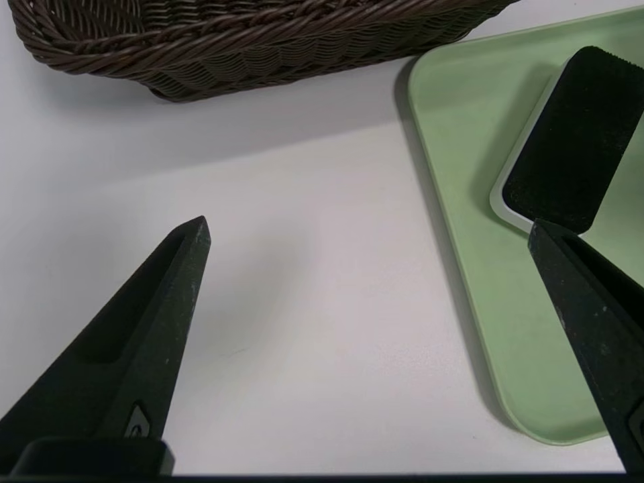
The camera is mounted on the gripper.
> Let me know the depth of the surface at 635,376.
0.08 m
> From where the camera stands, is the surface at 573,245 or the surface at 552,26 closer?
the surface at 573,245
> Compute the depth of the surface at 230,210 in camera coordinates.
0.29 m
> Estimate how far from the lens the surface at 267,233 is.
0.29 m
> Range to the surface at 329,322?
0.27 m
